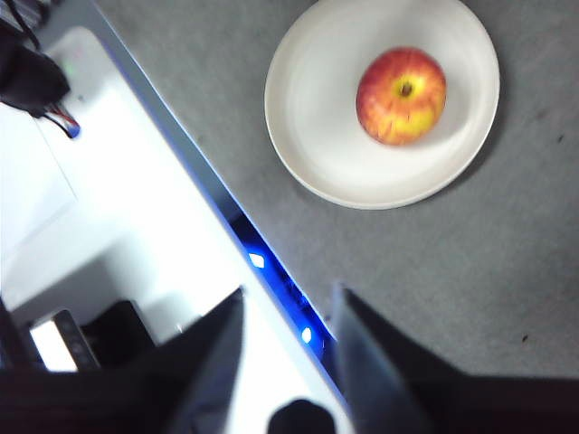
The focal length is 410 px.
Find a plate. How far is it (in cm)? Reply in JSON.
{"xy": [322, 56], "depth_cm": 39.7}
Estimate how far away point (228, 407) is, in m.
0.110
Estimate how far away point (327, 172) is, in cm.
37.8
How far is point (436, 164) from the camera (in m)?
0.353
